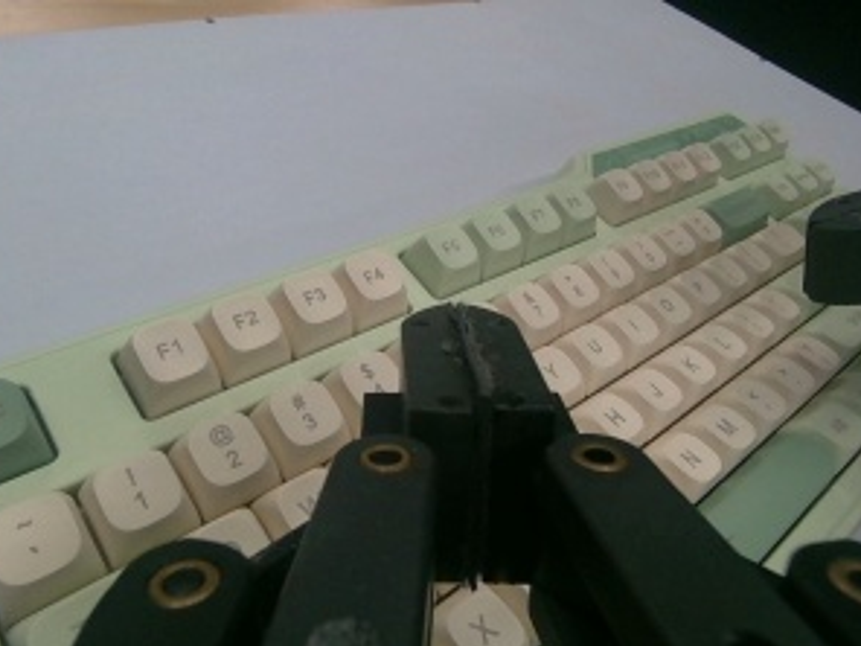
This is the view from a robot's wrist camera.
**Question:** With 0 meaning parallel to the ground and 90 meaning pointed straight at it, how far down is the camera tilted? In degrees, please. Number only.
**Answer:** 44

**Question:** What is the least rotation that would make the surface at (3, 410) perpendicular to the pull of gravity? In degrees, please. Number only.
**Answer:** 12

